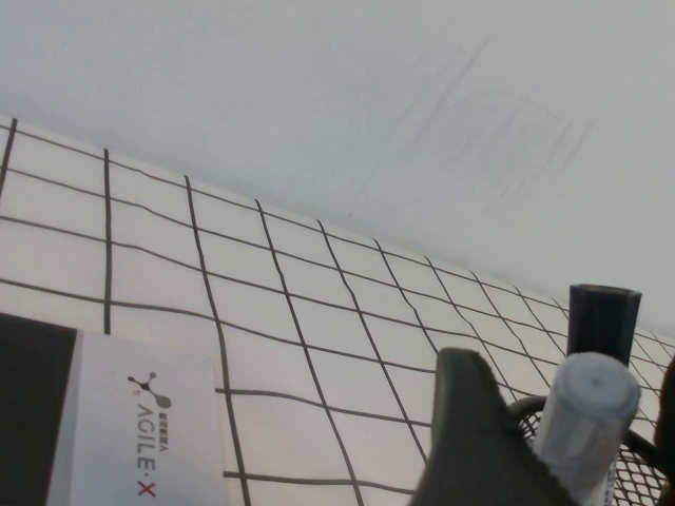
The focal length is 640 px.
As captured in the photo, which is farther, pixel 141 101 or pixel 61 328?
pixel 141 101

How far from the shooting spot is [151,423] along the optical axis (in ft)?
0.827

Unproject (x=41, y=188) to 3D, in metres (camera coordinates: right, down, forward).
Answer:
(-0.160, -0.039, 0.347)

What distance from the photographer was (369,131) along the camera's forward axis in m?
0.448

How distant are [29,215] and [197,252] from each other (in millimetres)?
91

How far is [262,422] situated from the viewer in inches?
11.20

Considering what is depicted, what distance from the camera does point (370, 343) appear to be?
388 mm

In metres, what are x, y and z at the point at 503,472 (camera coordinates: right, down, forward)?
(0.018, 0.024, 0.071)

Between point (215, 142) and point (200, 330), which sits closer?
point (200, 330)

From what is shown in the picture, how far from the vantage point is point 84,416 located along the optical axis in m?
0.239

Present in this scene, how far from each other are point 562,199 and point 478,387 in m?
0.467

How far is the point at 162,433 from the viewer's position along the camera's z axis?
0.824 ft

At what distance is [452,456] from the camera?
75 millimetres

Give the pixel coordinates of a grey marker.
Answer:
[584,422]

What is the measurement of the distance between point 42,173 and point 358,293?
20.5 centimetres

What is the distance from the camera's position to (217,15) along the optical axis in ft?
1.225

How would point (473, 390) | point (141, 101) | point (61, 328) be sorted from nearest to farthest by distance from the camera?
point (473, 390)
point (61, 328)
point (141, 101)

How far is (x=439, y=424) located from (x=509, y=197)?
0.452 metres
